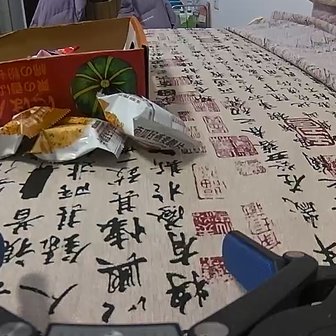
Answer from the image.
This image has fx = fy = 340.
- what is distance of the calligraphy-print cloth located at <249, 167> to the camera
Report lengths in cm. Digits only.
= 24.2
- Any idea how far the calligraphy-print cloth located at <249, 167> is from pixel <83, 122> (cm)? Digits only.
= 13.4
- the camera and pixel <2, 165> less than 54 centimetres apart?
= yep
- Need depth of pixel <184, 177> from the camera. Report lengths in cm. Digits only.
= 23.2
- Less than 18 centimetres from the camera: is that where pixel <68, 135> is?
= nope
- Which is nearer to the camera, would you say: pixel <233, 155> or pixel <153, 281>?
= pixel <153, 281>
